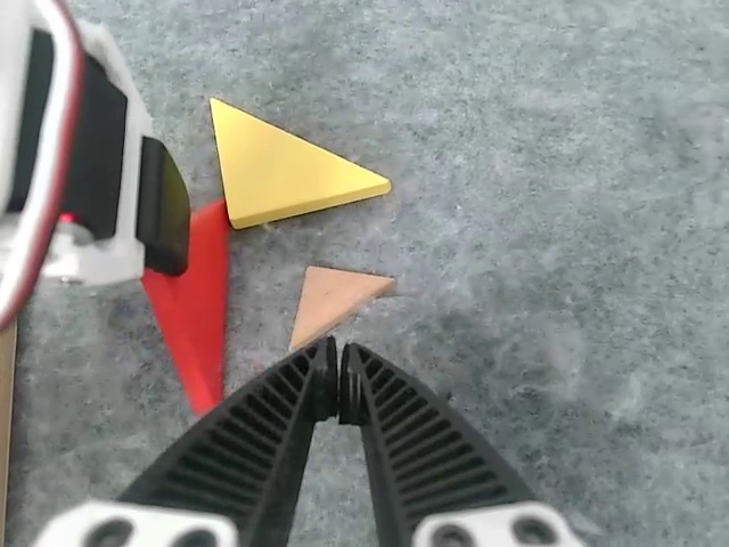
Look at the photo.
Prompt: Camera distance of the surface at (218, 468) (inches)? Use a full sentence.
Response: The depth of the surface at (218, 468) is 3.4 in.

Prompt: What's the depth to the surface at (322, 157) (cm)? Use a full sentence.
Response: Relative to the camera, the surface at (322, 157) sits at a depth of 22.8 cm.

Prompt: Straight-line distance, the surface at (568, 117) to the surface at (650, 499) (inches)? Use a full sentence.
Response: Going straight from the surface at (568, 117) to the surface at (650, 499) covers 6.3 in.

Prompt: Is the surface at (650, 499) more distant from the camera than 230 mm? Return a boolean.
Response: false

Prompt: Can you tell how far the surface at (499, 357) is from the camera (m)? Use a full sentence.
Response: The estimated depth of the surface at (499, 357) from the camera is 0.194 m.

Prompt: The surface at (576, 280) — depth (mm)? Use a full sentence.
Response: The range from the camera to the surface at (576, 280) is 205 mm.

